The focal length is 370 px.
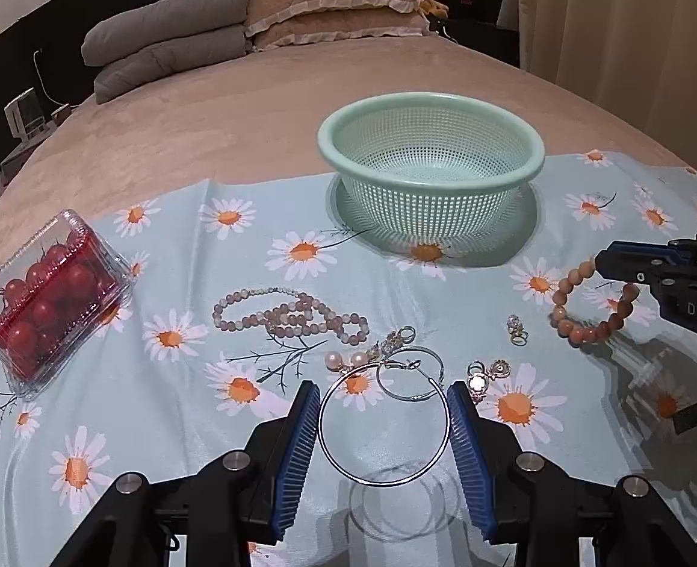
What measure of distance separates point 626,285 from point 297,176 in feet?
1.120

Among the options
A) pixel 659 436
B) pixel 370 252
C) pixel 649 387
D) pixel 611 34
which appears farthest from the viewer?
pixel 611 34

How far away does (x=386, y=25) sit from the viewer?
1147 mm

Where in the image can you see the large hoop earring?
[385,425]

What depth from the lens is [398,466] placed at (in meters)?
0.187

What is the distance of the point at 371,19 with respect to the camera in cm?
114.0

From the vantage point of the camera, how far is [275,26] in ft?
3.651

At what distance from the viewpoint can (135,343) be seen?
0.256 meters

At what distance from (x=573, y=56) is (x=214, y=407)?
1663 mm

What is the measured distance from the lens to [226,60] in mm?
1104

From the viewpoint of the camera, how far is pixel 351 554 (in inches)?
6.09

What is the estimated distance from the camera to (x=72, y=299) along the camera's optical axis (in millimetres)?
262

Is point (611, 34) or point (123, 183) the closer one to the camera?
point (123, 183)

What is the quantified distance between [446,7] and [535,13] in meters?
0.421

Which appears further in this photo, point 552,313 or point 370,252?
point 370,252

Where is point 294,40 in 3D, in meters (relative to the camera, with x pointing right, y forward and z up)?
(-0.217, 1.152, 0.896)

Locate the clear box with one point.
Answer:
(81, 232)

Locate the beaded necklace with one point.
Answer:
(292, 316)

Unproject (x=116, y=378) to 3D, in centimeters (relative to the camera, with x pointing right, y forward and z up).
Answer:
(-17.7, 23.5, -6.9)

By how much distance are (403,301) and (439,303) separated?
27 mm

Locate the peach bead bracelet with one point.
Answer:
(593,307)
